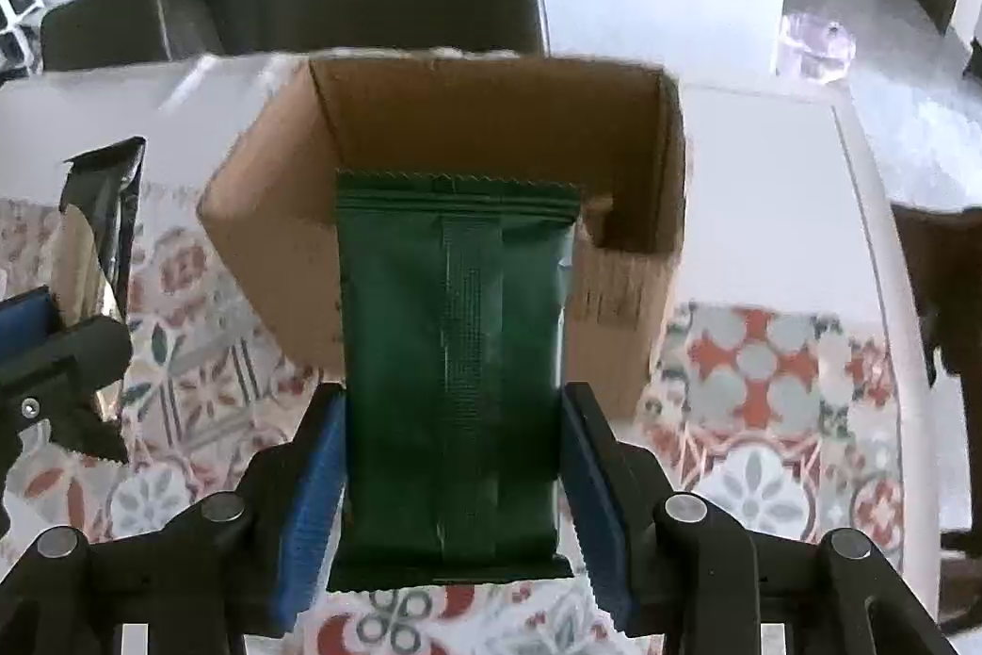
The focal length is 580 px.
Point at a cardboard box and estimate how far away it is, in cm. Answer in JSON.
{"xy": [598, 126], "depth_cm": 33.7}
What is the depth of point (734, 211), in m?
0.414
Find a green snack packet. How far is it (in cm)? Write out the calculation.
Position in the image: (452, 267)
Edges: (346, 379), (560, 381)
Size in the image = √((560 − 346)² + (381 − 379)²) = 214 px
Real size ≈ 4.2 cm
Distance = focal length × real size / size in the image = 580 × 4.2 / 214 = 11.4 cm
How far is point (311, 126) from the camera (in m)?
0.374
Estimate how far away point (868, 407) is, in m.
0.291
